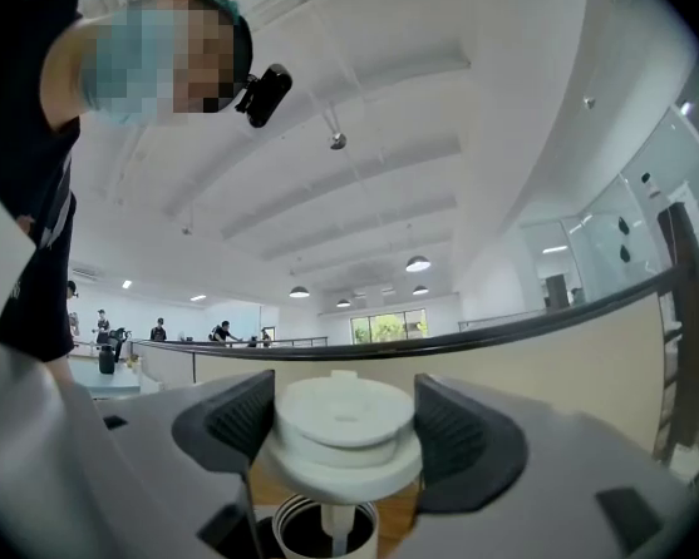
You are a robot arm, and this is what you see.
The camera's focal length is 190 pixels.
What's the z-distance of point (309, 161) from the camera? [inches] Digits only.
103.2
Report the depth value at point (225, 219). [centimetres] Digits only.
358.2
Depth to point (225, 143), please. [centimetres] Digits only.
199.5
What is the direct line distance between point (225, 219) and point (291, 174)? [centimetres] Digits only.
195.8
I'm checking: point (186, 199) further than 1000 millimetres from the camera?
yes
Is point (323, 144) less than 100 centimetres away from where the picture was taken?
no
